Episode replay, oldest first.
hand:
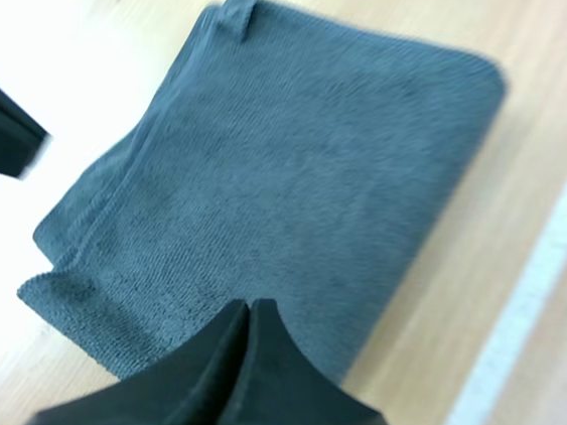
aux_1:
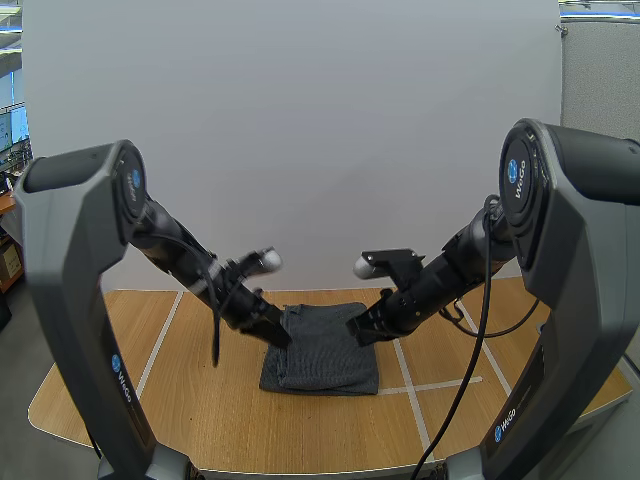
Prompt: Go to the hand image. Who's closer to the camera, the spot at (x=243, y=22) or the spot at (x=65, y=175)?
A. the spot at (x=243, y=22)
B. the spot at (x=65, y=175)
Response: A

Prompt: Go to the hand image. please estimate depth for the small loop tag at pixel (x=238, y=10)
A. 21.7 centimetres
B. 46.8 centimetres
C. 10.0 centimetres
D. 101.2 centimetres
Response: A

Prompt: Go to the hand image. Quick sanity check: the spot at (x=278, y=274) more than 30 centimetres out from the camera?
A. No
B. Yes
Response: A

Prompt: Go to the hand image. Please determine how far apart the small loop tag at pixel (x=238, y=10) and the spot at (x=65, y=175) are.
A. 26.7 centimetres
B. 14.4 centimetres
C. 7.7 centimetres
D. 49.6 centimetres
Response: B

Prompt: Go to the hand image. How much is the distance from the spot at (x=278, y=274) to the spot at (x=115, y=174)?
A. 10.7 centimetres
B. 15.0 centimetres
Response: A

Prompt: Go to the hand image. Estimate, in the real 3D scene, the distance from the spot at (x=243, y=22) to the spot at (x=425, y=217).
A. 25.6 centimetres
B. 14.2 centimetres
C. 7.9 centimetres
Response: B

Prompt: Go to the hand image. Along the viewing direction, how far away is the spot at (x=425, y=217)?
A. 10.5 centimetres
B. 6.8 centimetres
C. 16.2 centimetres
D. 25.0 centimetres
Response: C

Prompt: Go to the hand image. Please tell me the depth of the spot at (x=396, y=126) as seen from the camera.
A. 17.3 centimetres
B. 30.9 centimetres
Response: A

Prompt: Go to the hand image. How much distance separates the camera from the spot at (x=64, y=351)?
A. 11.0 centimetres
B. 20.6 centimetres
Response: B

